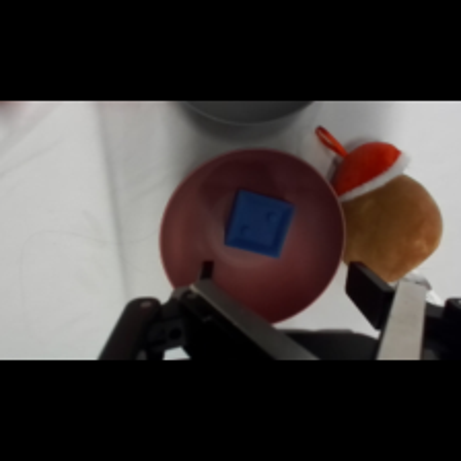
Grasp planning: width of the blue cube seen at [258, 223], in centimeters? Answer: 6.0
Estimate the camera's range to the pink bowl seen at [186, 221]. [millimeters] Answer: 253
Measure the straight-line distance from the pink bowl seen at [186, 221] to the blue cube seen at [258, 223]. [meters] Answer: 0.073
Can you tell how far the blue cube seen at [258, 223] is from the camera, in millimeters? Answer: 251
